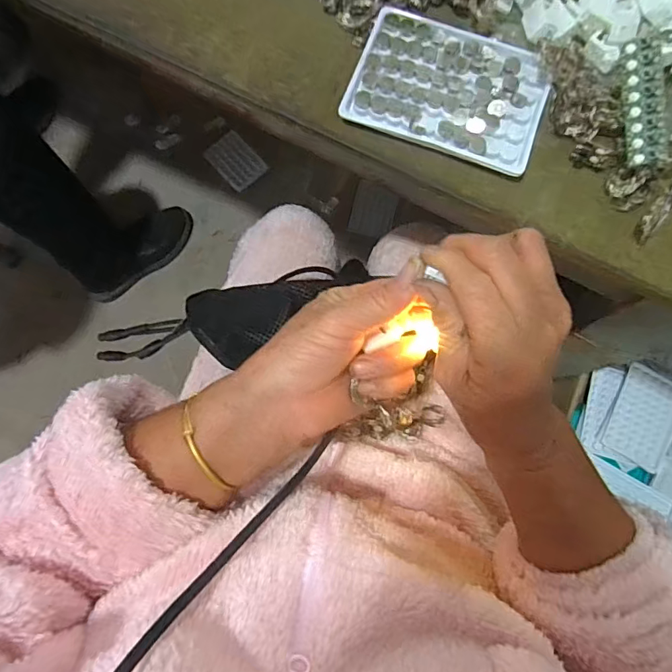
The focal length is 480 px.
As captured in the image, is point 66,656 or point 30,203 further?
point 30,203

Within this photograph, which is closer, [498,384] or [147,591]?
[498,384]

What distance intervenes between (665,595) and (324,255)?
0.427 m

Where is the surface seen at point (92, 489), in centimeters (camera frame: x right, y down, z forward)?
(-12.6, 8.0, 26.2)

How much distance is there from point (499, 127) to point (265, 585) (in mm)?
312

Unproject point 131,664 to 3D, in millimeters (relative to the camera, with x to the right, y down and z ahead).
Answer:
(-78, 125, 191)

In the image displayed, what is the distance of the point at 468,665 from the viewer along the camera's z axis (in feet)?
0.817

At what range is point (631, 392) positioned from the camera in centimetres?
68.5

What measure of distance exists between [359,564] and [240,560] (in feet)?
0.204

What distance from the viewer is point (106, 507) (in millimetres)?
259

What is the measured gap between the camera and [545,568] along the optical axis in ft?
0.952

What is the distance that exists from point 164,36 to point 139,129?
2.770 ft

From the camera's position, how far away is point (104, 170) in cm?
109.7

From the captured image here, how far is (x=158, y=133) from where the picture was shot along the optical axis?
1097 millimetres

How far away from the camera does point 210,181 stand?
3.671 feet

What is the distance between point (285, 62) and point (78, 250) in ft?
2.467

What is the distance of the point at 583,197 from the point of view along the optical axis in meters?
0.321

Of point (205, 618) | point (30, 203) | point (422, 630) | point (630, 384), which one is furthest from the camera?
point (30, 203)

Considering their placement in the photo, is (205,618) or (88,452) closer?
(205,618)

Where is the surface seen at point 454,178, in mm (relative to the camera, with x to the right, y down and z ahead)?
(82, -108, 327)

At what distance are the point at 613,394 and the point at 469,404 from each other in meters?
0.558

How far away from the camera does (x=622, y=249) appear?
0.316m

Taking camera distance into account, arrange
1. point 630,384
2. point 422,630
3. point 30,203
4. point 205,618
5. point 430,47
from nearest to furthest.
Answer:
point 205,618
point 422,630
point 430,47
point 630,384
point 30,203
